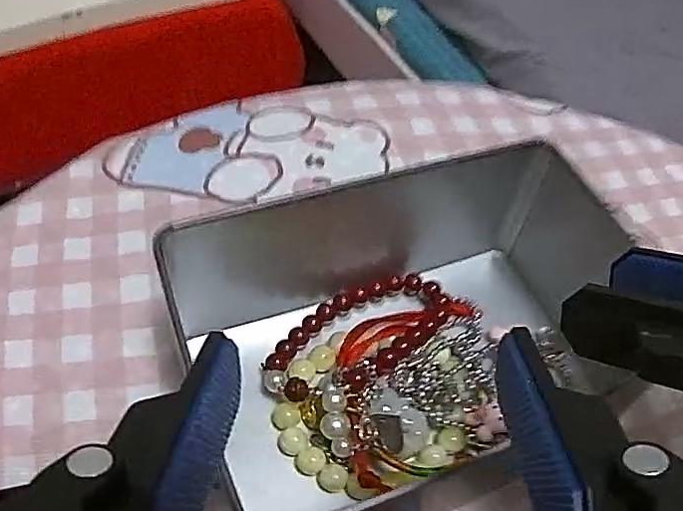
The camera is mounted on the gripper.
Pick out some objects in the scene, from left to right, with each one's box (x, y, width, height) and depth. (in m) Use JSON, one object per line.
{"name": "dark red bead bracelet", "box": [263, 274, 213, 111], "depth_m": 0.219}
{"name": "silver chain", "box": [377, 322, 118, 106], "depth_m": 0.203}

